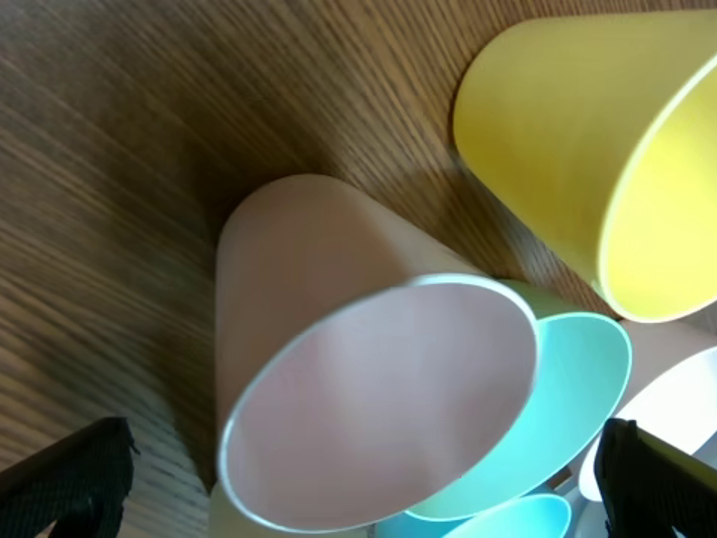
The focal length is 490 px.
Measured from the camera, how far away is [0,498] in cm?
6.4

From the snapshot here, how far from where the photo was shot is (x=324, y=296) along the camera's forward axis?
90mm

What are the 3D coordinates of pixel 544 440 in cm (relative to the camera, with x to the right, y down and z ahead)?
(9.5, 8.7, 24.4)

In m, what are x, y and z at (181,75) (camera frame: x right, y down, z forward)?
(-0.049, -0.053, 0.134)

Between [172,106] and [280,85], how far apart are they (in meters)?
0.031

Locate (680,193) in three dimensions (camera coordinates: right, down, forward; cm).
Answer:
(10.0, -2.3, 14.8)

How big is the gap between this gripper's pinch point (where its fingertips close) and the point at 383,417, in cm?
5.2

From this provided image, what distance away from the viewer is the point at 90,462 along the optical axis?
82mm

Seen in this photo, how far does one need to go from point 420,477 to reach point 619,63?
4.45 inches

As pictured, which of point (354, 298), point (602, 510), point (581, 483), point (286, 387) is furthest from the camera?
point (602, 510)

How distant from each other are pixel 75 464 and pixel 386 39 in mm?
134

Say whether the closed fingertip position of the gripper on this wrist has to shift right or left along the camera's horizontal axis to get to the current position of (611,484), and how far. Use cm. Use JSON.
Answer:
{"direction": "right", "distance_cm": 4.7}

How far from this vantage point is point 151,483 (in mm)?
210

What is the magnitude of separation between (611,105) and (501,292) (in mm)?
46

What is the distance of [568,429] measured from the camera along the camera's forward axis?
0.781 feet

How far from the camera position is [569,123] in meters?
0.111

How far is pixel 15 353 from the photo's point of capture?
15.8cm

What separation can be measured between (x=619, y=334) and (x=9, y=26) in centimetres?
22.0

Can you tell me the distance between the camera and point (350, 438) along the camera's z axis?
0.462ft

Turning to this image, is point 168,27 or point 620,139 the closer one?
point 620,139

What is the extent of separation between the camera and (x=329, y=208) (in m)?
0.125

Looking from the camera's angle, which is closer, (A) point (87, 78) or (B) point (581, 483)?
(A) point (87, 78)

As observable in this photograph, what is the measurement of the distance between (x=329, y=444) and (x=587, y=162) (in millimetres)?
99

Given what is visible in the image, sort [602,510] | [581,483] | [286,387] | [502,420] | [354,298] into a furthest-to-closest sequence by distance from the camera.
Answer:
[602,510] → [581,483] → [286,387] → [502,420] → [354,298]

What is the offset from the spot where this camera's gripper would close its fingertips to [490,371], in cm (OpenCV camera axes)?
(3.4, -0.7, 3.3)

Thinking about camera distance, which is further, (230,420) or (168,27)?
(168,27)

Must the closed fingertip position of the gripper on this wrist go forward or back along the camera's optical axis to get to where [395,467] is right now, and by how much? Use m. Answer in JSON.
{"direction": "forward", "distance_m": 0.039}
